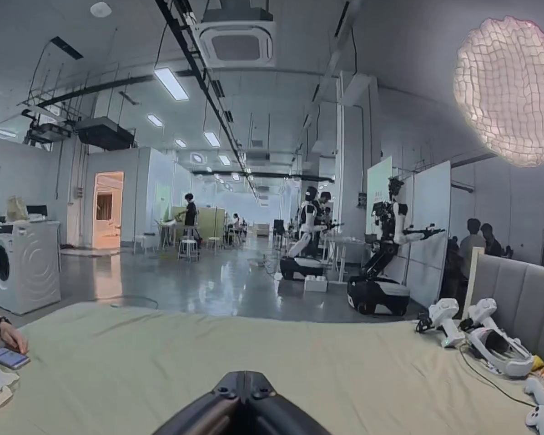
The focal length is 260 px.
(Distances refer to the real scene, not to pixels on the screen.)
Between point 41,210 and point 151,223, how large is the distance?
3.156 meters

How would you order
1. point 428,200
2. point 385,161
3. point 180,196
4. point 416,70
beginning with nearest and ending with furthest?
1. point 428,200
2. point 385,161
3. point 416,70
4. point 180,196

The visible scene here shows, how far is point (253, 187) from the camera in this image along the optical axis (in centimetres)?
709.8

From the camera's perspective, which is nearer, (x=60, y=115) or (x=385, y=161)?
(x=385, y=161)

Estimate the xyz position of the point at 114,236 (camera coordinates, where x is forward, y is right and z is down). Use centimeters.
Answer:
(672.0, -464.8, 41.3)

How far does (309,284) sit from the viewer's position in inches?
138.29

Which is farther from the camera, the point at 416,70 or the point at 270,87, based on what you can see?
the point at 270,87

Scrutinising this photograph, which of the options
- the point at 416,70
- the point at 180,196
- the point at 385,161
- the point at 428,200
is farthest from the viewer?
the point at 180,196

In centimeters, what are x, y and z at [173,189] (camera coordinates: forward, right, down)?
(732.0, -287.9, -89.7)

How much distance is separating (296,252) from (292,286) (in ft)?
2.090

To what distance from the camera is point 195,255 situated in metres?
5.532

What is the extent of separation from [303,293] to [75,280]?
328.7 cm

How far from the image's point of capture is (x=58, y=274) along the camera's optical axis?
193.1 centimetres

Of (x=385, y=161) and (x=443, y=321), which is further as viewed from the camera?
(x=385, y=161)

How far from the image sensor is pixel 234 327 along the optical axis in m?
0.893

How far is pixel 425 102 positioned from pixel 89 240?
33.598 ft

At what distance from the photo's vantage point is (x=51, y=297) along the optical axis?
5.922ft

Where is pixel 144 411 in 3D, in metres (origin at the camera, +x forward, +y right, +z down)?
(0.370, -0.255, 0.381)

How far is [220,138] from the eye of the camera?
764.0 cm

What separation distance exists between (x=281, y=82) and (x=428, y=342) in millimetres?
6821

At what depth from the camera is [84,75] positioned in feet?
14.651

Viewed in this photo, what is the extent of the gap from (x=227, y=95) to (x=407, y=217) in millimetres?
5759

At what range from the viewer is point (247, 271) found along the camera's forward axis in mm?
4667
